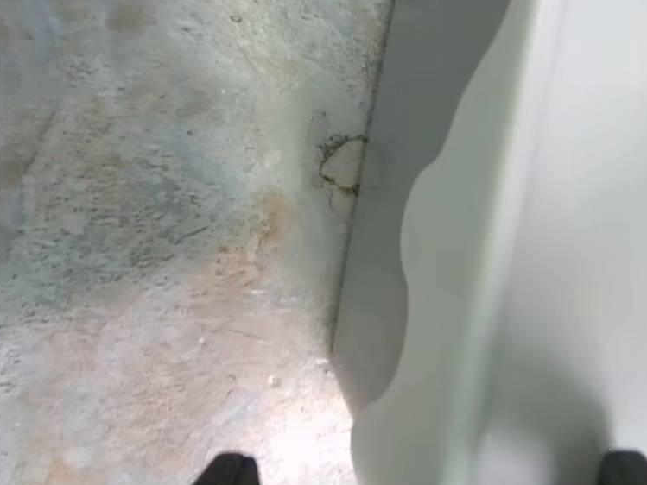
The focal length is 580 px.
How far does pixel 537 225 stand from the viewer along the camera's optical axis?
0.285 ft

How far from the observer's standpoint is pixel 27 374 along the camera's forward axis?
159 millimetres

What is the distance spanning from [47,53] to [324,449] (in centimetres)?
12.0

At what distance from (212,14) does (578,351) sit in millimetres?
114

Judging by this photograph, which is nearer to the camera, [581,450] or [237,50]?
[581,450]

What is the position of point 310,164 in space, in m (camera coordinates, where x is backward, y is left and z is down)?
(-0.160, 0.003, -0.020)

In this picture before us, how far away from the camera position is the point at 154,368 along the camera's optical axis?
16.4cm

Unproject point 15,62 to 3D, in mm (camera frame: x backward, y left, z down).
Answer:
(-144, 69, -40)

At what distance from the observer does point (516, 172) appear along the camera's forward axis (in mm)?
83

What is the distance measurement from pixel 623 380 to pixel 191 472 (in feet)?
0.38

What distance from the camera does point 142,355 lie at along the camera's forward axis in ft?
0.53

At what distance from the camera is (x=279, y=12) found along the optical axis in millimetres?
151

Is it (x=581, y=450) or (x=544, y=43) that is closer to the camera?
(x=544, y=43)

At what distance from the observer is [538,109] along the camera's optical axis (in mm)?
81

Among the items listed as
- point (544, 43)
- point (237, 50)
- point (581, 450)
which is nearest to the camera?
point (544, 43)

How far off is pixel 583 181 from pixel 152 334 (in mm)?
115

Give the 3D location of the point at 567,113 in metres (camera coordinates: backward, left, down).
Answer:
(-0.083, -0.038, -0.018)

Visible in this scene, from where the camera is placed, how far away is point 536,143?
83 mm

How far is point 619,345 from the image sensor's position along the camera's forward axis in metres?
0.10

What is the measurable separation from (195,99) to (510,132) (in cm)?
9.4

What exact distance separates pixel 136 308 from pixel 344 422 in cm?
6.4

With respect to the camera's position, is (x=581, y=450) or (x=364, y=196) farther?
(x=364, y=196)

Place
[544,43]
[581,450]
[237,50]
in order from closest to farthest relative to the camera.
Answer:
[544,43], [581,450], [237,50]
